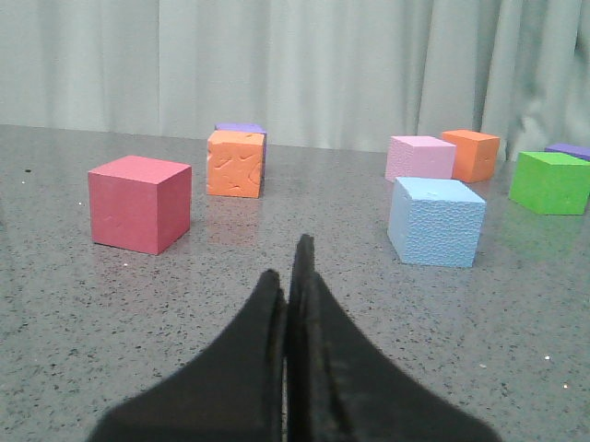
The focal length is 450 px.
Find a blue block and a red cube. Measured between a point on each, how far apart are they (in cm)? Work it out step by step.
Blue block: at (437, 214), depth ≈ 36.7 cm
Red cube: at (140, 195), depth ≈ 34.9 cm
Difference across the image ≈ 23.5 cm
Depth difference = 36.7 − 34.9 = 1.8 cm
Distance = √(difference across the image² + depth difference²) = √(23.5² + 1.8²) = 23.6 cm
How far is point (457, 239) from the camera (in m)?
0.375
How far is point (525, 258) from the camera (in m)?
0.413
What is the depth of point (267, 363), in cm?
7.6
